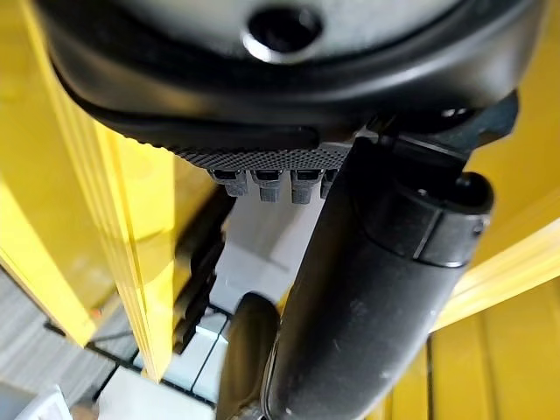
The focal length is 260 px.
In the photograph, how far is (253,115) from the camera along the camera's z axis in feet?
0.202

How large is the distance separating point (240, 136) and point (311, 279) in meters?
0.046

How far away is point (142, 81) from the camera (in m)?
0.055

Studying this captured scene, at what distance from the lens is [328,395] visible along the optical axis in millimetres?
91

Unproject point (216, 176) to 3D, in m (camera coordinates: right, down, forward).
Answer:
(-0.033, -0.019, 0.114)

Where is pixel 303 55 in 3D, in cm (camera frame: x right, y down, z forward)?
(0.2, -3.3, 5.3)

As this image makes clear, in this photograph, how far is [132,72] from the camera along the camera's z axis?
53 mm

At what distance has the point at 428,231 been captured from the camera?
0.199 ft

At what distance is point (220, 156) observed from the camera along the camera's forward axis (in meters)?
0.088

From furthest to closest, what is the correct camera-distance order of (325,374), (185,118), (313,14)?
(325,374) > (185,118) > (313,14)

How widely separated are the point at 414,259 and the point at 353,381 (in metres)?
0.048

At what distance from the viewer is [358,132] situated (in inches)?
2.49

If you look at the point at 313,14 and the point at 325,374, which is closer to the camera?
the point at 313,14

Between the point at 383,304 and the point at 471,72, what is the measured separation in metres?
0.058

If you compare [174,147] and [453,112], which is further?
[174,147]

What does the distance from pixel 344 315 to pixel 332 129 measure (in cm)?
5.3

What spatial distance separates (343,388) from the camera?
88 millimetres

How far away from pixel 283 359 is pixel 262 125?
7.9 centimetres

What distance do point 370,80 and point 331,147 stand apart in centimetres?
2.2

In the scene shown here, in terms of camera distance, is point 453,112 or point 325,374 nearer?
point 453,112

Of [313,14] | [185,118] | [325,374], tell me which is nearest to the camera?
[313,14]

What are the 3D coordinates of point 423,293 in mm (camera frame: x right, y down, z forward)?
(35, 19, 71)

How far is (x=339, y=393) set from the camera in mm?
89
